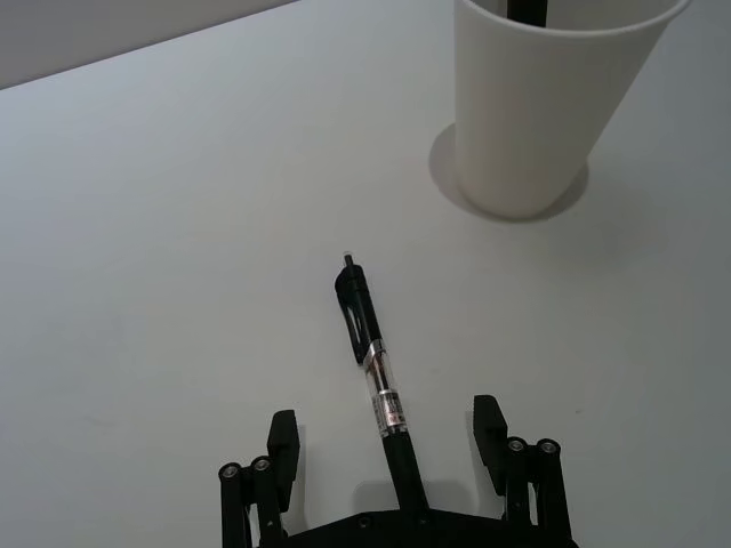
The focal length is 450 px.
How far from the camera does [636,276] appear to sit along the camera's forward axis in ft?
0.778

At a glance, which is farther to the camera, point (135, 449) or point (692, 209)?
point (692, 209)

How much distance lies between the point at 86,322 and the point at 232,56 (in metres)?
0.226

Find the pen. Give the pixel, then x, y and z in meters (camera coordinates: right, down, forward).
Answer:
(371, 360), at (0.002, 0.044, 0.215)

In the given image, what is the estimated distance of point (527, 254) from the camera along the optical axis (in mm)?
244

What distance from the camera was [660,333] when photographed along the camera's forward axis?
22.2 centimetres

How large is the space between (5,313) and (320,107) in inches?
8.70

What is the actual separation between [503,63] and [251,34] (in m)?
0.263

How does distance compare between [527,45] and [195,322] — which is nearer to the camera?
[527,45]

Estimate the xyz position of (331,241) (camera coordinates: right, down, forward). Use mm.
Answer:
(-20, -14, 254)

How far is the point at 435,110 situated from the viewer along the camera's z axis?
0.305 metres

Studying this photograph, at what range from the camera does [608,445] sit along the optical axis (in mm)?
196

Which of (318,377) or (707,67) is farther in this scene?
(707,67)

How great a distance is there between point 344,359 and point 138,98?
0.822 feet

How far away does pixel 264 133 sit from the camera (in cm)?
29.3

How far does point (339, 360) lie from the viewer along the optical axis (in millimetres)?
222

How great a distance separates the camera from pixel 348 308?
23.1 cm

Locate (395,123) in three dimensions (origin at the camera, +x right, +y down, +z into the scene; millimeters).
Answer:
(19, -94, 296)
